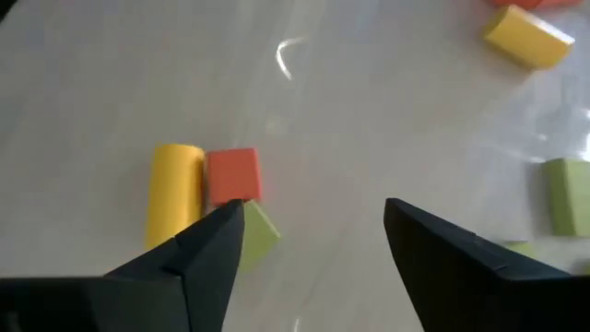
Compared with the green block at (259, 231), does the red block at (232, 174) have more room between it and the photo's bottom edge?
yes
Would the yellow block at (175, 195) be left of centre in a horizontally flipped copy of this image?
no
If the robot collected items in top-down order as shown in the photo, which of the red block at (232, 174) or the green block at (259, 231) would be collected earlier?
the red block
